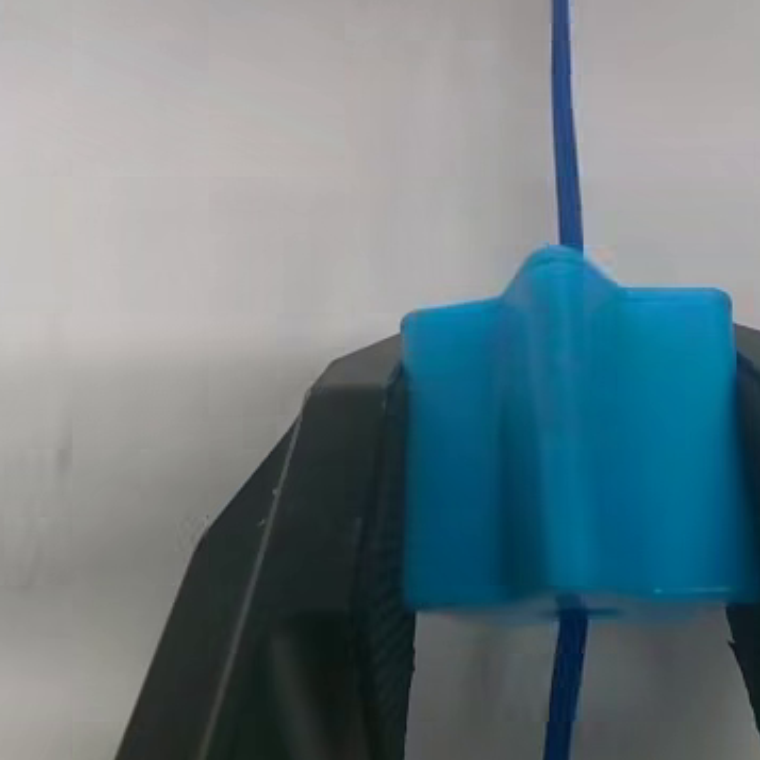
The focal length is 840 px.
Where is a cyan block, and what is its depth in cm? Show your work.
Location: (573, 454)
Opposite edges: (567, 249), (584, 604)
Span in pixels = sqrt((584 - 567)**2 + (604 - 249)**2) = 355 px
Actual span ~ 3.1 cm
Depth = focal length * actual span / span in pixels = 840 * 3.1 / 355 = 7.3 cm
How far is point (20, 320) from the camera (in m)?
0.114
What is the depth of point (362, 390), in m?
0.075
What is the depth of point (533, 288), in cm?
7.7
